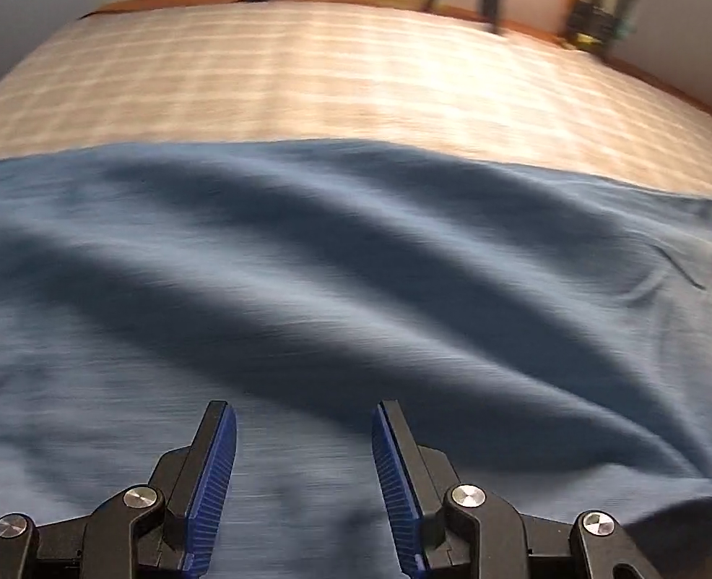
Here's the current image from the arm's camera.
Measured in 3D, the distance from the blue pants at <284, 281> to pixel <666, 448> is 6.1 inches.
Measured in 3D, the distance from pixel <598, 130> to pixel <329, 160> is 9.0 inches.
Measured in 3D, the distance from pixel <45, 49> to pixel <82, 113> is 7.7 inches.
